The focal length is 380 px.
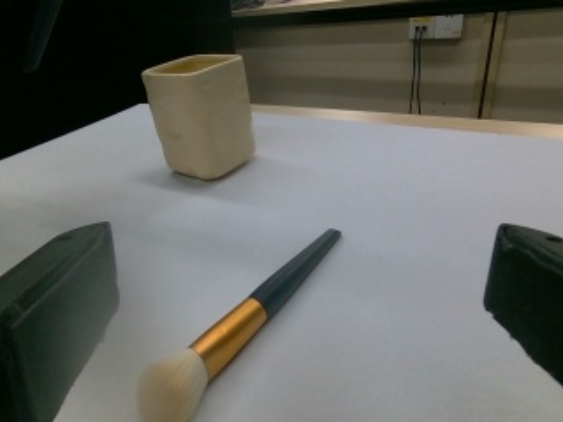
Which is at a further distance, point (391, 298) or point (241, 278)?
point (241, 278)

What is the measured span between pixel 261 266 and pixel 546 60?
137.8 cm

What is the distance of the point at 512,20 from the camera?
121.9cm

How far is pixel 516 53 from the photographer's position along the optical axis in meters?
1.254

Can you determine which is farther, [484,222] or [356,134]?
[356,134]

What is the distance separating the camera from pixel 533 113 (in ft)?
4.298

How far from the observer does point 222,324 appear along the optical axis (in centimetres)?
20.0

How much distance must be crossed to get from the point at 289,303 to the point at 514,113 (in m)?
1.419

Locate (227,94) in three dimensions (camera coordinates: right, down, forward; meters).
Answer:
(-0.051, -0.111, 0.361)

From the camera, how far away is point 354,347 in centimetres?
20.1

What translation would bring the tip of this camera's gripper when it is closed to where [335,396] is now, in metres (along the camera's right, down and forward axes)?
(0.021, 0.080, 0.066)

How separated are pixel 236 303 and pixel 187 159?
193mm

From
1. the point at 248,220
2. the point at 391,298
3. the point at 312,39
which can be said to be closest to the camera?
the point at 391,298

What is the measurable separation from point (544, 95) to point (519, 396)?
1409mm

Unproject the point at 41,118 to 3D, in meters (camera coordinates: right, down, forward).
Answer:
(-0.600, -0.231, 0.923)

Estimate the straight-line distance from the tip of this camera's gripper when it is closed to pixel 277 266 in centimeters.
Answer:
15.5

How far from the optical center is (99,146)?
20.57 inches

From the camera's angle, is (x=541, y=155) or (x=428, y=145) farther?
(x=428, y=145)

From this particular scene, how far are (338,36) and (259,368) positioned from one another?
1497 millimetres

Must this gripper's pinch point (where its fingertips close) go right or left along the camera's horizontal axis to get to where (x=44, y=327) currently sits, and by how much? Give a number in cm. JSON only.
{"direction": "left", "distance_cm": 4.3}

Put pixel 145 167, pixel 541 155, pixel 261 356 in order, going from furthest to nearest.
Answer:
pixel 145 167 → pixel 541 155 → pixel 261 356

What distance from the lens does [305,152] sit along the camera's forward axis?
0.426 metres

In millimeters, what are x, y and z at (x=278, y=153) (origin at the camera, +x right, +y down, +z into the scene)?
(-4, -64, 430)

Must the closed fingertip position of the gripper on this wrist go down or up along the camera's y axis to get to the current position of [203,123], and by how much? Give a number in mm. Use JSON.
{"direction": "up", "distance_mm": 87}

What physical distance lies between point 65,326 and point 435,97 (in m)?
1.551

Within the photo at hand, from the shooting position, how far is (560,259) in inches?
2.87

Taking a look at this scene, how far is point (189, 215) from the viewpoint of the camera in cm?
33.6
